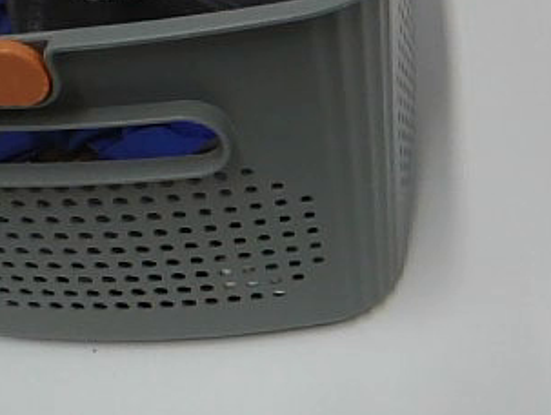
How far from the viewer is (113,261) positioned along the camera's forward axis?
15.53 inches

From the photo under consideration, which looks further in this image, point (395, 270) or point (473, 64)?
point (473, 64)

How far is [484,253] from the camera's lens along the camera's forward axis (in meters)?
0.458

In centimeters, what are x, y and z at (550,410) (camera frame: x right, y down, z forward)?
(12.3, 9.1, 39.0)

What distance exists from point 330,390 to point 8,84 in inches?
7.83

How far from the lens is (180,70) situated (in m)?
0.311

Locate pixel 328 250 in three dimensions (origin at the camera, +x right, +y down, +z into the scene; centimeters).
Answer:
(2.3, 1.9, 39.2)

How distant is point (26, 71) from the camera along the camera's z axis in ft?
0.995

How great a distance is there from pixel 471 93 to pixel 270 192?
23.0 centimetres

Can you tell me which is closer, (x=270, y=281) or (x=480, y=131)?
(x=270, y=281)

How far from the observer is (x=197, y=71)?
31.2 centimetres

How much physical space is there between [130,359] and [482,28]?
0.315 m

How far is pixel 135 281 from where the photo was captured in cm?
40.7

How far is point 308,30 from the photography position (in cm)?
30.1

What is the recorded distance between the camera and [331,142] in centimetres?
34.3

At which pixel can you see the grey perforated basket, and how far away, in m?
[171, 241], 0.383 m

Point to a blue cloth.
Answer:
(80, 146)

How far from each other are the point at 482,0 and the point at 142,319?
33.1 cm

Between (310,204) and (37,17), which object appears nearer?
(310,204)
